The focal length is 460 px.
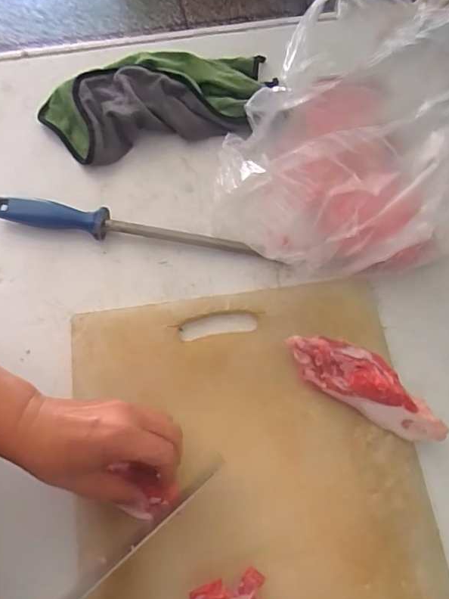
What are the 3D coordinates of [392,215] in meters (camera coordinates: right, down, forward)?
(0.151, -0.075, 0.415)

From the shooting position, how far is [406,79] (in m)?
0.537

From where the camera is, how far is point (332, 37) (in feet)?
2.163

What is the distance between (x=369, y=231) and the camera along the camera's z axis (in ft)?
1.397

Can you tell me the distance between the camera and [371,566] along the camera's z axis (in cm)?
40.9

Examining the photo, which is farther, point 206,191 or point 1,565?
point 206,191

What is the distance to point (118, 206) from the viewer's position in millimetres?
555

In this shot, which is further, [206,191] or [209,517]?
[206,191]

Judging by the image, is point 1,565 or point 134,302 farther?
point 134,302

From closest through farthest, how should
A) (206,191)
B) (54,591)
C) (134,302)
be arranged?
1. (54,591)
2. (134,302)
3. (206,191)

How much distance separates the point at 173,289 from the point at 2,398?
0.704ft

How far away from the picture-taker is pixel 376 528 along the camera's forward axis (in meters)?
0.422

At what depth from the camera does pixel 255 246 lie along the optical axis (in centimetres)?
52.2

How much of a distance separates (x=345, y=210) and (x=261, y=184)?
0.295 ft

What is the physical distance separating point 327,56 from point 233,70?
5.73 inches

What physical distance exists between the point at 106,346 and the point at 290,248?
0.220 m

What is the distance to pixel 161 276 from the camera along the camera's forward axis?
52.6cm

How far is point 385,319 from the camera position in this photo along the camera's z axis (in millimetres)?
515

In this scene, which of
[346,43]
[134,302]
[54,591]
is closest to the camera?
[54,591]

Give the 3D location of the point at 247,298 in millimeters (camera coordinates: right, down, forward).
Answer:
(26, -1, 507)

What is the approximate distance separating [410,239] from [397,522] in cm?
26.2

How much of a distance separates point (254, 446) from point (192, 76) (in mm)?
462

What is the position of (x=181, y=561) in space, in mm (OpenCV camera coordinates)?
(-38, 235, 413)
